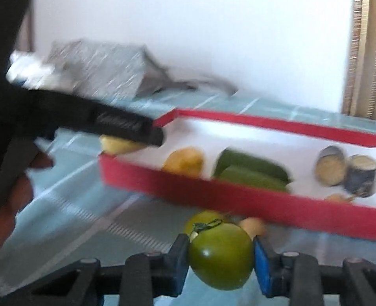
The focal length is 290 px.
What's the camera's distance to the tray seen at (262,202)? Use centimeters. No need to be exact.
23
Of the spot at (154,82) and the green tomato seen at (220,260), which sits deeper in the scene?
spot at (154,82)
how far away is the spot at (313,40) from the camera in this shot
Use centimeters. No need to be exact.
68
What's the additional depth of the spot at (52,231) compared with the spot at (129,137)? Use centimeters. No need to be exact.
5
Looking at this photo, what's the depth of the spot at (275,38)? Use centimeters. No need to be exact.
72
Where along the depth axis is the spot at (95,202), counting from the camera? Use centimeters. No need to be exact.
27
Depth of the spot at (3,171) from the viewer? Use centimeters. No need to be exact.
15
